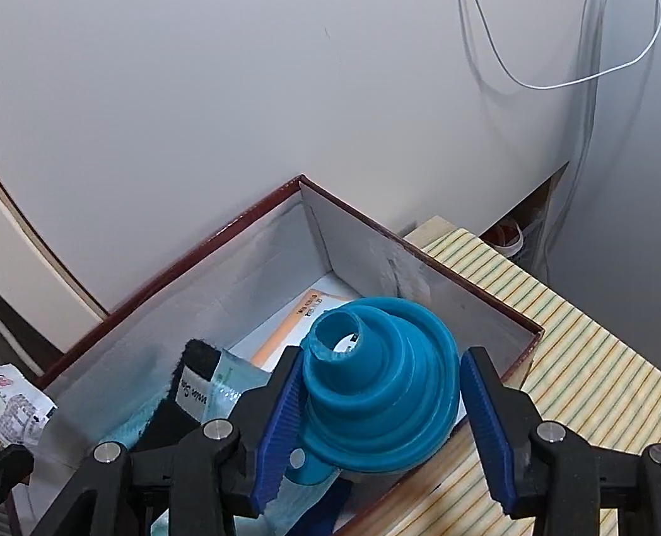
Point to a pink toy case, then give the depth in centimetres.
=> not visible
Locate a blue squishy funnel with one point.
=> <382, 385>
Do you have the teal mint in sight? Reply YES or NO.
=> NO
